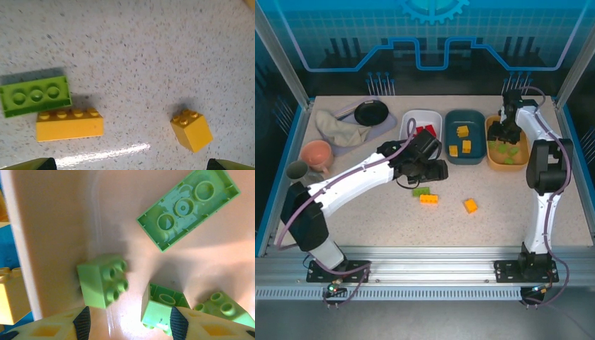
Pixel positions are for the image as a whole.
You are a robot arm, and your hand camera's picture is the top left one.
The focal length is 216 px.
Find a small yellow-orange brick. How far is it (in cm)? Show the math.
Location: (191, 130)
Edge pixels: (182, 110), (201, 148)
Size in pixels = sqrt((201 - 182)^2 + (148 - 110)^2) = 42 px
Actual size ≈ 5.2 cm
Depth = focal length * actual size / size in pixels = 216 * 5.2 / 42 = 26.7 cm
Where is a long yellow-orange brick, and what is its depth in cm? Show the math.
Location: (69, 125)
Edge pixels: (36, 127), (103, 120)
Size in pixels = sqrt((103 - 36)^2 + (127 - 120)^2) = 67 px
Actual size ≈ 6.3 cm
Depth = focal length * actual size / size in pixels = 216 * 6.3 / 67 = 20.3 cm
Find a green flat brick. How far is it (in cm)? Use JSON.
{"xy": [34, 95], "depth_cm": 21.1}
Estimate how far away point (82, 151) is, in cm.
24.6
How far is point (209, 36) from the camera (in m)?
0.285
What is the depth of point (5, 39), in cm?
20.5
